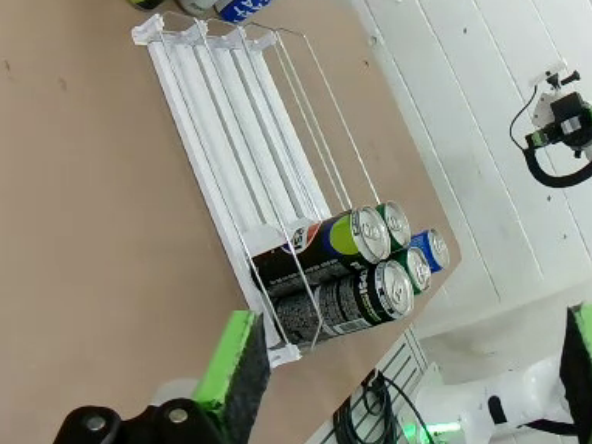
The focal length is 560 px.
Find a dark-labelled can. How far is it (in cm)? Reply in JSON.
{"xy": [344, 244], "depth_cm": 49.4}
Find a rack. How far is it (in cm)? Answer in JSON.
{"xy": [256, 176], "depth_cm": 63.6}
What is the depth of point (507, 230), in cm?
193.6
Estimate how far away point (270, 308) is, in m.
0.547
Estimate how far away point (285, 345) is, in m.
0.539
